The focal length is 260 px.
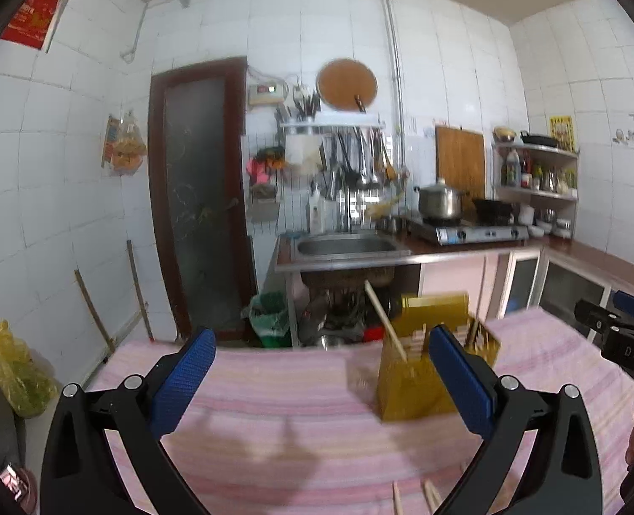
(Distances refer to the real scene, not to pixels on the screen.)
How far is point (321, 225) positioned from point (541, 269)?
138.8 cm

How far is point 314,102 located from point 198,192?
0.866 m

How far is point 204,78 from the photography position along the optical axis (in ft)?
3.923

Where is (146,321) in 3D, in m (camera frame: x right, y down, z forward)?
(-1.202, 0.456, 1.513)

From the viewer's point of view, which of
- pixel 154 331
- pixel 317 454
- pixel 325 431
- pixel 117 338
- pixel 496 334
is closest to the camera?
pixel 317 454

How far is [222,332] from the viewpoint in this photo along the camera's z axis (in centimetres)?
170.2

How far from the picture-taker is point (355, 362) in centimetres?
43.5

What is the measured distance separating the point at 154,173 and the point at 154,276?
0.679 meters

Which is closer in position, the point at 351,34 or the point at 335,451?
the point at 335,451

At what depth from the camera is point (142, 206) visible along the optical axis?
138.0cm

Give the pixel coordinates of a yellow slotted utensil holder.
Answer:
(426, 366)

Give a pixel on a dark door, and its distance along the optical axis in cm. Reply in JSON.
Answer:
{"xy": [199, 198], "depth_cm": 143.4}

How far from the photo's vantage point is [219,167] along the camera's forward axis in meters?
1.390

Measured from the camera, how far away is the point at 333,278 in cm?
110.2

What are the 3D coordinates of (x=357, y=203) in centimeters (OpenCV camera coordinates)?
(22.9, -31.1, 146.0)

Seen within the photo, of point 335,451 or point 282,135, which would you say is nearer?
point 335,451

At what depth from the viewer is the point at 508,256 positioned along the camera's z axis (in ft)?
3.653

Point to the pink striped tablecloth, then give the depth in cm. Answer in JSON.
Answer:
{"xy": [279, 430], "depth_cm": 29.9}

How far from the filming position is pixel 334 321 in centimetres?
143.0

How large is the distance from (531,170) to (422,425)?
6.558ft
